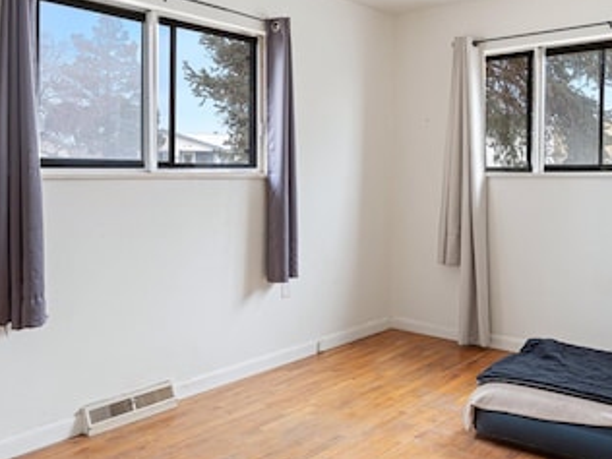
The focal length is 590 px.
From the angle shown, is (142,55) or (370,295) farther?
(370,295)

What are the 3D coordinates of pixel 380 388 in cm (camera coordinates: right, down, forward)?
(48, 97, 372)

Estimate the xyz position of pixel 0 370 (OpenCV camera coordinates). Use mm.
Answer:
(-1357, 623, 2968)

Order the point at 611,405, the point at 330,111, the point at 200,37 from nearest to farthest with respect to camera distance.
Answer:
1. the point at 611,405
2. the point at 200,37
3. the point at 330,111

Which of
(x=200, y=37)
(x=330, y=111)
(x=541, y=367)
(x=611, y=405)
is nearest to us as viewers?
(x=611, y=405)

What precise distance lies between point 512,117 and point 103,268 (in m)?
2.96

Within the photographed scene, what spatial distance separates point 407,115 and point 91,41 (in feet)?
8.35

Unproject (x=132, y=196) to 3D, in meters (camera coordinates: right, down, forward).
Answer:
(-0.92, -0.19, 3.35)

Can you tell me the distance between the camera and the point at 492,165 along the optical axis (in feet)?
14.4

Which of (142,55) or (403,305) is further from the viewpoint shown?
(403,305)

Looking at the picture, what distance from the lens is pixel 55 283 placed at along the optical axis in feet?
10.2

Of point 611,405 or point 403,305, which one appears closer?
point 611,405

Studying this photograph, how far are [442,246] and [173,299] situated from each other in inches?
80.0

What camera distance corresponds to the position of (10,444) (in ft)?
9.89

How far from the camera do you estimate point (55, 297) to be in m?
3.11

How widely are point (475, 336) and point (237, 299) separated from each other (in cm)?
185

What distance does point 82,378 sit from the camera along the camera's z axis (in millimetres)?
3240

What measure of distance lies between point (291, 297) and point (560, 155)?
2169 mm

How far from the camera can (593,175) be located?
3.79m

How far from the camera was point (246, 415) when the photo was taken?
3.40m

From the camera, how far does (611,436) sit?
2532 mm

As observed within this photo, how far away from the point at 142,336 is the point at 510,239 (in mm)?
2582

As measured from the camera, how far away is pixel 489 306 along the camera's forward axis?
4385 mm
